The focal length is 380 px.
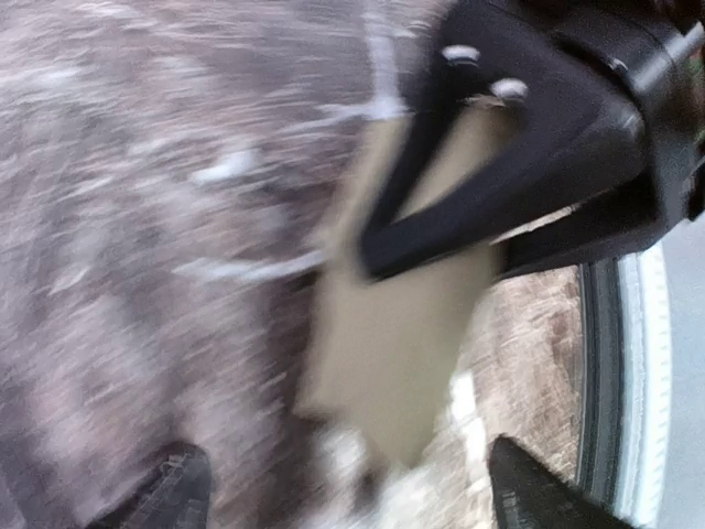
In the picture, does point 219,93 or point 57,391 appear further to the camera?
point 219,93

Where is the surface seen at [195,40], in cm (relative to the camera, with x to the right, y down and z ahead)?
(-5.9, -9.0, 12.4)

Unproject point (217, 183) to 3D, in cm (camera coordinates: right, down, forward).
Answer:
(-4.1, -2.7, 11.7)

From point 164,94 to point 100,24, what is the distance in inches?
2.03

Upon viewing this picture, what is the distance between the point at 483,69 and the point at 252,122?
0.084m

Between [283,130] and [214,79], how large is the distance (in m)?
0.034

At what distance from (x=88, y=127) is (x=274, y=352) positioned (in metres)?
0.100

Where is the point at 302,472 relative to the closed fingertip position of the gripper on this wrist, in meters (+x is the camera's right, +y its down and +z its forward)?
(-0.015, 0.011, 0.014)

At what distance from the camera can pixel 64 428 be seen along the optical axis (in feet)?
0.273

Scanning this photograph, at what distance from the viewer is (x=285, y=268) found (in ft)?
0.391

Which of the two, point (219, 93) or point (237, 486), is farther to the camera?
point (219, 93)

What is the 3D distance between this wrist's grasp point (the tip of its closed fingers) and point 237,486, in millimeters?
37

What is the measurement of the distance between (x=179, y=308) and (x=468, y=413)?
0.110 metres

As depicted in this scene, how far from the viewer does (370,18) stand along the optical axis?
15.9cm

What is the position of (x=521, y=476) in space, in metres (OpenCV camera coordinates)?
(0.046, 0.054, 0.080)

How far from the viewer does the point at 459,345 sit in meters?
0.091

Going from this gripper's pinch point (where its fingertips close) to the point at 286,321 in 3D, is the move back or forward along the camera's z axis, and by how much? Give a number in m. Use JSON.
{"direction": "forward", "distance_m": 0.023}

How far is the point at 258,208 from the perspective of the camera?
0.120 metres

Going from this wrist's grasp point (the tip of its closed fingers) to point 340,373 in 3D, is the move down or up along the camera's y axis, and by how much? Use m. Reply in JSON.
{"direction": "up", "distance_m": 0.025}

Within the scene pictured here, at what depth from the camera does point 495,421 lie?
0.136 metres

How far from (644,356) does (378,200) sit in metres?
0.215

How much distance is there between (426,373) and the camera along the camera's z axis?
90mm

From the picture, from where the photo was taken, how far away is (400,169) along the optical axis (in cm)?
9.5

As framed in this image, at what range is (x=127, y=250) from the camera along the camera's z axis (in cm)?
10.2
